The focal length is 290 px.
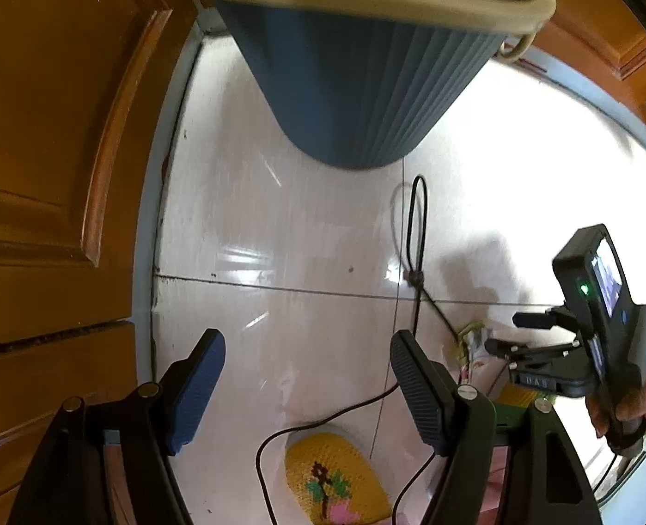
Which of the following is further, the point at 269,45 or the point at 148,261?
the point at 148,261

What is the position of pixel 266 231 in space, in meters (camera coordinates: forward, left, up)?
(0.293, 0.058, 0.032)

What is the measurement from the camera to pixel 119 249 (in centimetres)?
20.3

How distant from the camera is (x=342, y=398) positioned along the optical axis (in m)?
0.287

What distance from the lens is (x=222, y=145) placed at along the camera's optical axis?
0.970ft

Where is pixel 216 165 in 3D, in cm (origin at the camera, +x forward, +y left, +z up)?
(29.5, 11.9, 11.0)

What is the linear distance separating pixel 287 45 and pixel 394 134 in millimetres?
125

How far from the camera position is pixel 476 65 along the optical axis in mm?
125

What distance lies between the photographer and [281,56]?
12.5cm

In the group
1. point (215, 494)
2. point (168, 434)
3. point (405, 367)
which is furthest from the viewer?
point (215, 494)

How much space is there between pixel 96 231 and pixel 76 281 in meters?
0.044

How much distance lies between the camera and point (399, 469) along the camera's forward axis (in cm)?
28.3

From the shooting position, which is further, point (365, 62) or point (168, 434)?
point (365, 62)

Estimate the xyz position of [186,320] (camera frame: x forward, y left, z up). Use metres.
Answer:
(0.289, 0.151, -0.065)

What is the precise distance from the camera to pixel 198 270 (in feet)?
0.957

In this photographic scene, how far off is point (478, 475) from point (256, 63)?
0.715ft

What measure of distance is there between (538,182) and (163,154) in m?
0.472

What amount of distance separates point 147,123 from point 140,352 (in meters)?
0.245

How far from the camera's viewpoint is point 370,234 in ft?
0.961

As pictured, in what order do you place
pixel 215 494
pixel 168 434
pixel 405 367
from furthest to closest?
1. pixel 215 494
2. pixel 405 367
3. pixel 168 434

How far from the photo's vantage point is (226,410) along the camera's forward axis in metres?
0.285

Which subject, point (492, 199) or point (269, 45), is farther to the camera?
point (492, 199)

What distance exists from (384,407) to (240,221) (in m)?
0.259
